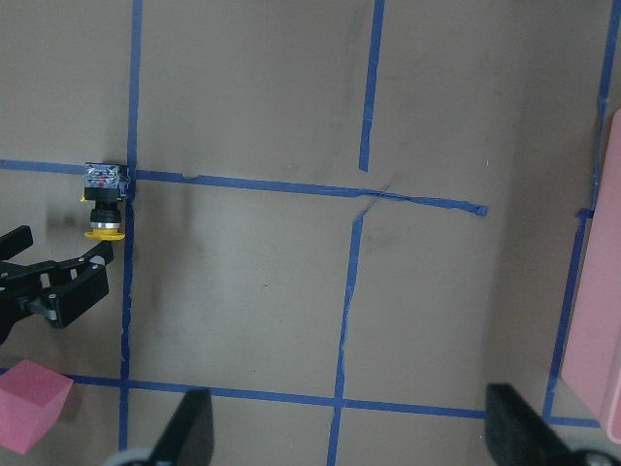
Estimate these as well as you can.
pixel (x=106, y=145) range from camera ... 47.1 centimeters.
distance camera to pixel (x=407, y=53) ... 45.3 centimeters.
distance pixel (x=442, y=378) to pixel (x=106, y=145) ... 44.3 centimeters.
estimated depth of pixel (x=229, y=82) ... 45.9 centimeters.
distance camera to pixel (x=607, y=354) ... 41.7 centimeters.
